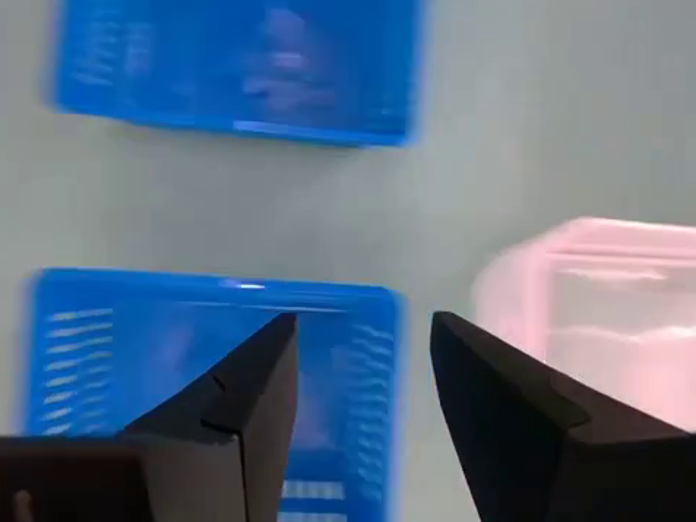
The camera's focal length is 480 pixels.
Measured from the camera, pixel column 35, row 136 is 241 mm away.
Seen from the camera, pixel column 62, row 50 lies at a depth of 199 mm.
In camera coordinates, pixel column 282, row 351 has a depth of 85 mm.
For pixel column 394, row 389 versus pixel column 635, row 291, the deeper object is pixel column 635, row 291.
Pixel column 360, row 243 appears at a camera distance of 258 mm.
The scene depth at pixel column 201, row 293 is 210 mm.
